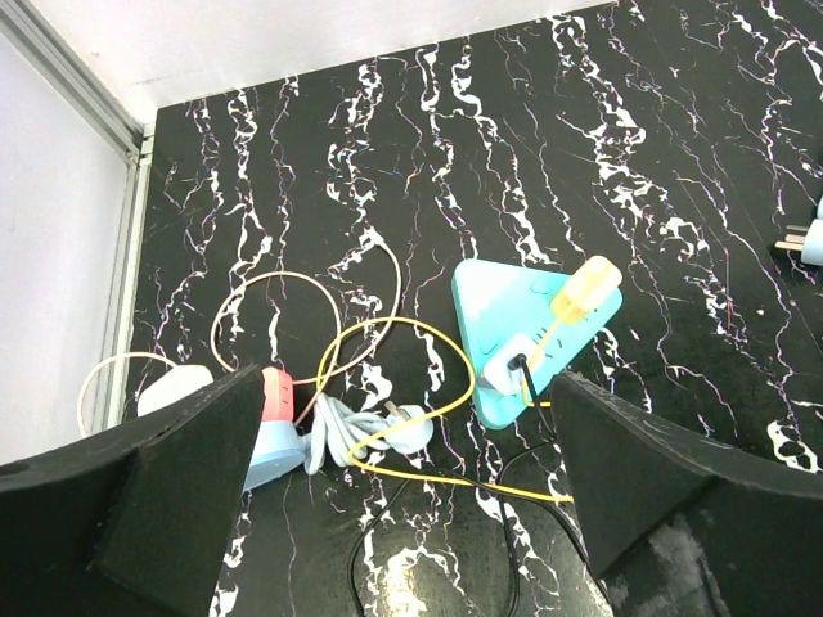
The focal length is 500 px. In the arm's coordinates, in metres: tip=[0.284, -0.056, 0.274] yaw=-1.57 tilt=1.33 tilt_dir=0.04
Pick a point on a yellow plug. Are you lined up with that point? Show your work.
Yellow plug: pixel (598, 277)
Going straight down, the gripper lands at: (461, 489)
Gap right in the picture ≈ 0.105 m
Gap up in the picture ≈ 0.131 m
Picture right, in the arm's axes = (cos(yaw), sin(yaw)) = (cos(-1.57), sin(-1.57)) = (0.001, -1.000)
Picture up, in the arm's axes = (-sin(yaw), cos(yaw)) = (1.000, 0.001)
Move = gap right × picture right + gap up × picture up = 0.105 × (0.001, -1.000) + 0.131 × (1.000, 0.001) = (0.131, -0.105) m
Target = tip + move = (0.284, -0.056) + (0.131, -0.105) = (0.415, -0.161) m
Length of the move = √(0.131² + (-0.105)²) = 0.168 m
Lined up (within 0.02 m)? 0.168 ≥ 0.02, so no
